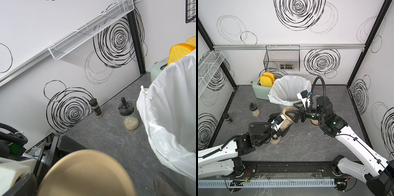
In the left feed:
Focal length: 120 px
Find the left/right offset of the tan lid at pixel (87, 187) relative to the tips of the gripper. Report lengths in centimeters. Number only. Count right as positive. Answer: -0.7
